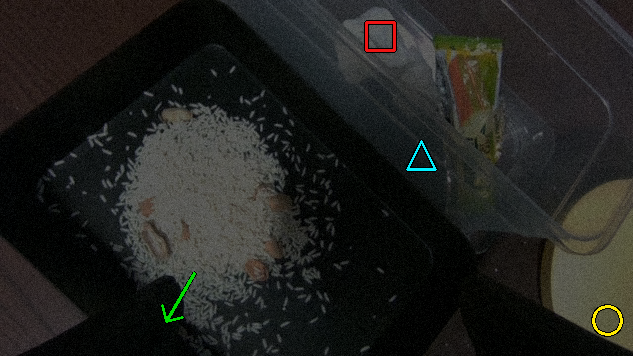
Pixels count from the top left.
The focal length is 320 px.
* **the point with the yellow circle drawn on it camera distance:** 264 millimetres
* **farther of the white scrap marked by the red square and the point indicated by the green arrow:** The white scrap marked by the red square
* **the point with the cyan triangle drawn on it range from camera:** 194 millimetres
